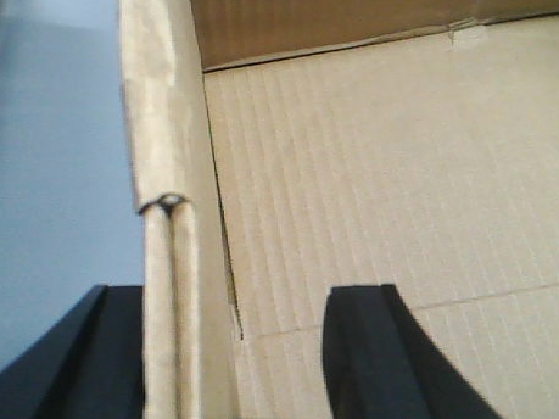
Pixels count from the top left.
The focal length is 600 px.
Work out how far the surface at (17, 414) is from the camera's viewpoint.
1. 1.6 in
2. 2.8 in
2. 2.8 in
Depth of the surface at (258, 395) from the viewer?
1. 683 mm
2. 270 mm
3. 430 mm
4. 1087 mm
2. 270 mm
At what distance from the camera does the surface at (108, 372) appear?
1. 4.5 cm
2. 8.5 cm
2. 8.5 cm
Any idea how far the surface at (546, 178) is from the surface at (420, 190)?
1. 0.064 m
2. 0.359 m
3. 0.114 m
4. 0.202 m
1. 0.064 m
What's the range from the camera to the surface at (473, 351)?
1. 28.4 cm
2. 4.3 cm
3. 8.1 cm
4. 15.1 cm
1. 28.4 cm
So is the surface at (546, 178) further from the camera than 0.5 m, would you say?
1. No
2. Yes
1. No
